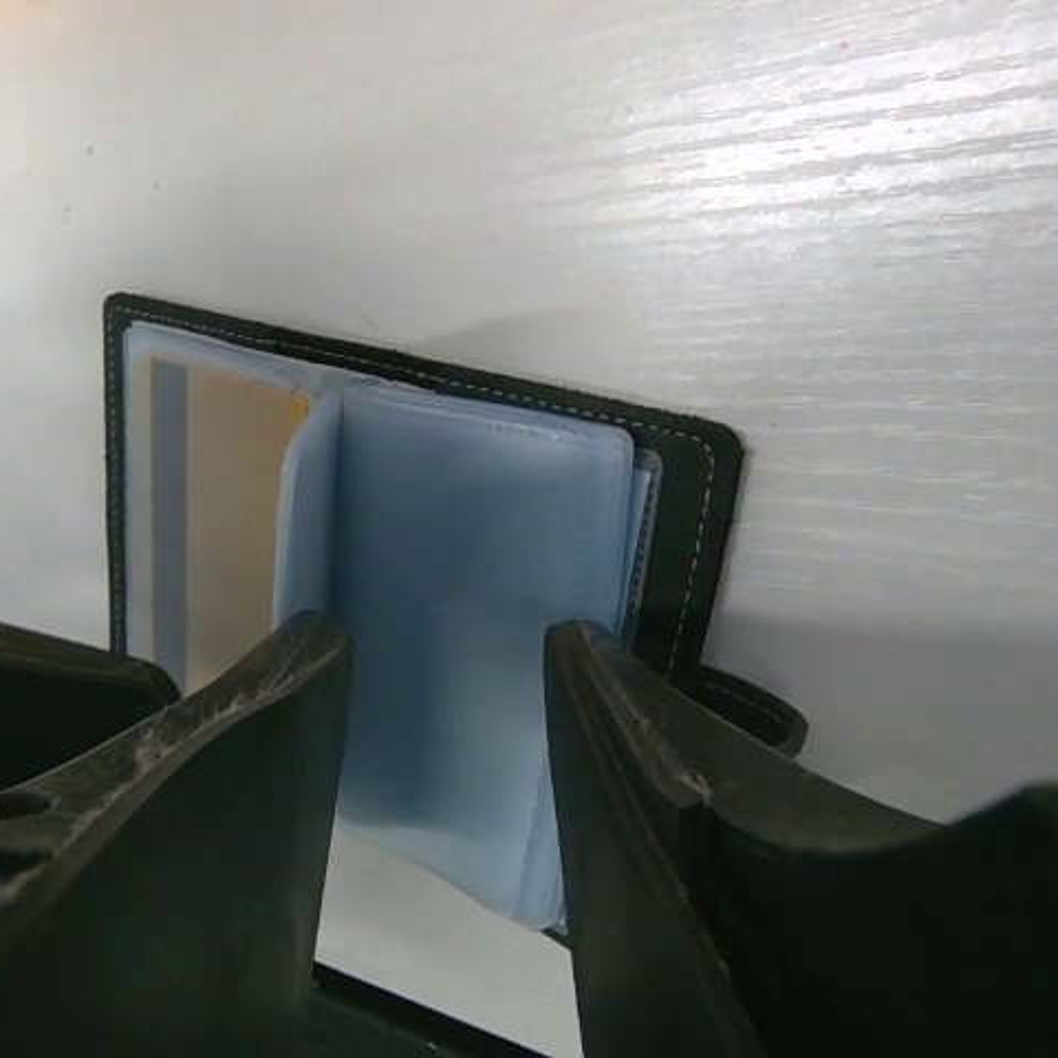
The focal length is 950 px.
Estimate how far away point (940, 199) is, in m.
0.129
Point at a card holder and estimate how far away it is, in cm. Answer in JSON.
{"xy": [497, 508], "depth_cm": 17.0}
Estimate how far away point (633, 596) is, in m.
0.162
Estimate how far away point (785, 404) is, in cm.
14.7
